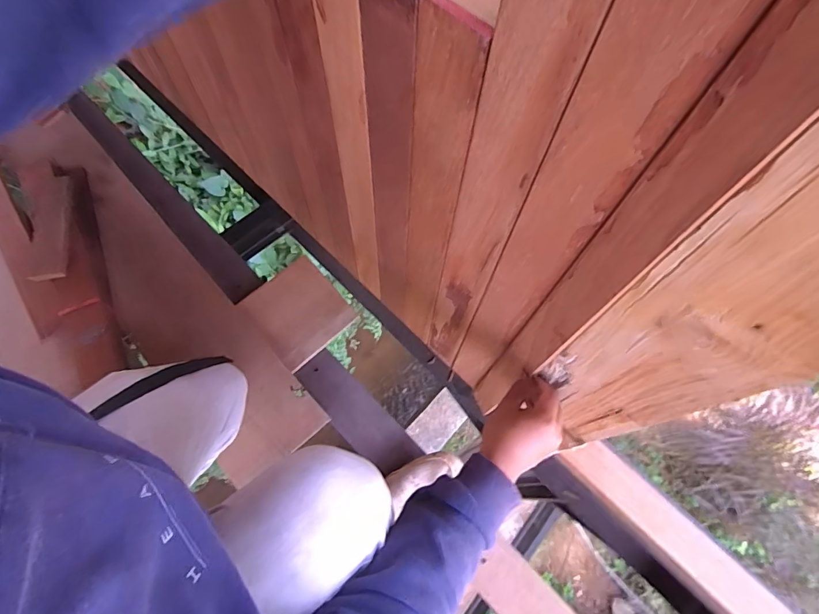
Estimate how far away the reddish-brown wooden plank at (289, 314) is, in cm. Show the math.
Endpoints: (267, 282), (322, 349)
Actual size ≈ 18.0 cm
Size in the image = √((322 − 267)² + (349 − 282)²) = 87 px
Focal length ≈ 430 px
Depth = focal length × actual size ÷ size in the image = 430 × 18.0 ÷ 87 = 89.0 cm
